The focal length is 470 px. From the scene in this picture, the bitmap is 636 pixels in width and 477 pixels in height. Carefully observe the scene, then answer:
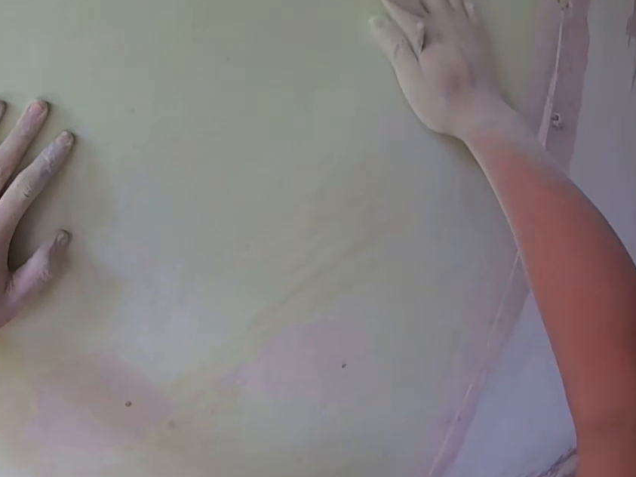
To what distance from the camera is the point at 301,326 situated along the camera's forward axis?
0.44 m

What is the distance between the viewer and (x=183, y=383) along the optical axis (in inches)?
15.92

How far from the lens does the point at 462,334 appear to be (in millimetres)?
560

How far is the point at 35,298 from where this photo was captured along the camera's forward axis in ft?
0.95

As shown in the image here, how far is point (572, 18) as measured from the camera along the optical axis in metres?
0.45

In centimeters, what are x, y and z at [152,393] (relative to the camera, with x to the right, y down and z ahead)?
(-15.2, 14.4, 39.4)

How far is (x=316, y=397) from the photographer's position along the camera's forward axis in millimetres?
490

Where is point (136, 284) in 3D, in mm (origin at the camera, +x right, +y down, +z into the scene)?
(-145, 36, 350)

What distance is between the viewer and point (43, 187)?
0.27 m

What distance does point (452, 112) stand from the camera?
1.194 feet

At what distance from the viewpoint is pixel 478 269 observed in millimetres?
521

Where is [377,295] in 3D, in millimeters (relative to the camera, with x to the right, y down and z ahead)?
(61, 57, 467)

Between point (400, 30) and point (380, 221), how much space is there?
0.17 metres

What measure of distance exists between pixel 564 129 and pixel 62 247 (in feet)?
1.81
